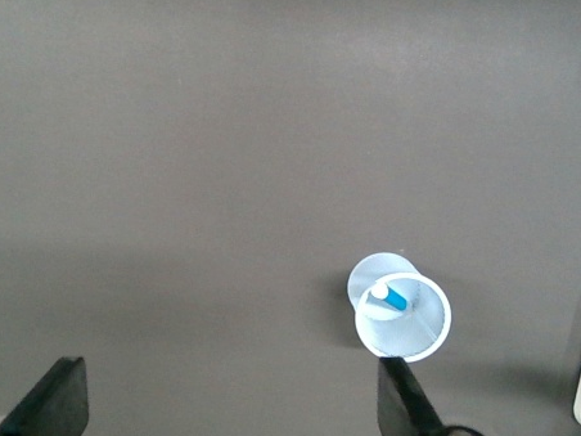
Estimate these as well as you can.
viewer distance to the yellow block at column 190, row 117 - Not in this picture.
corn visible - No.
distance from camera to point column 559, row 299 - 58.9 cm.
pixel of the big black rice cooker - No big black rice cooker visible.
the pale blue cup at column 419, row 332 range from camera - 52.7 cm.
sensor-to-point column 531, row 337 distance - 59.7 cm.
